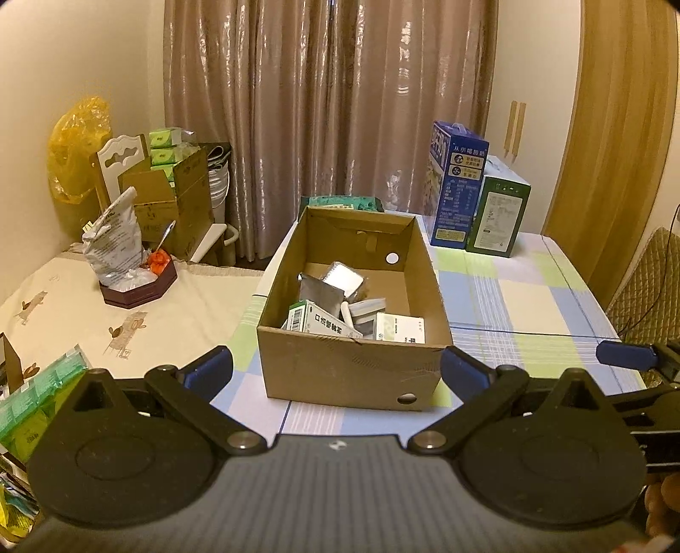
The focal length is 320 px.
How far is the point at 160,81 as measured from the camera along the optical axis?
1454mm

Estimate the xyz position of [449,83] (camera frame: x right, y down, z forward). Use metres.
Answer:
(0.565, -0.952, 1.327)

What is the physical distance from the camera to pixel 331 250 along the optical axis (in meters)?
0.644

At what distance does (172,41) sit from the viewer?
1.300 metres

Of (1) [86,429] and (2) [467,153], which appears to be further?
(2) [467,153]

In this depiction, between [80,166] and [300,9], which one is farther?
[300,9]

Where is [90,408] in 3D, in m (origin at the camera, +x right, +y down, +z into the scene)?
(-0.072, 0.040, 0.064)

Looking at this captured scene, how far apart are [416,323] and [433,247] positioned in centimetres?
36.5

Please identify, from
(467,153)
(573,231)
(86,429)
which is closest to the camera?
(86,429)

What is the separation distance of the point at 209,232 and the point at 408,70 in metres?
1.285

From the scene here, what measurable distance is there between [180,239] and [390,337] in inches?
40.55

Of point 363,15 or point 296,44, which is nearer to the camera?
point 363,15

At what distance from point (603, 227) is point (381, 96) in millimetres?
1230

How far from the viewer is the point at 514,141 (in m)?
1.057

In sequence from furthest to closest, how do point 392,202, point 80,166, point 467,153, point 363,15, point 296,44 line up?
point 392,202 → point 296,44 → point 363,15 → point 80,166 → point 467,153

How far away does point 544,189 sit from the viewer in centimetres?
86.4

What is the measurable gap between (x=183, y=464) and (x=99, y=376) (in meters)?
0.049

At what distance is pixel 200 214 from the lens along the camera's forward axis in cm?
135.0

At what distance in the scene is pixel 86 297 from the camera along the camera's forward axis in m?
0.899

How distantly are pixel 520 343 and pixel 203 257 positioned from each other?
48.71 inches

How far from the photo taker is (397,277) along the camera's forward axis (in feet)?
2.102

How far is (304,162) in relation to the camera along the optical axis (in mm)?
1678

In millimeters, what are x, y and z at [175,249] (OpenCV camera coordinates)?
(-657, -90, 1162)
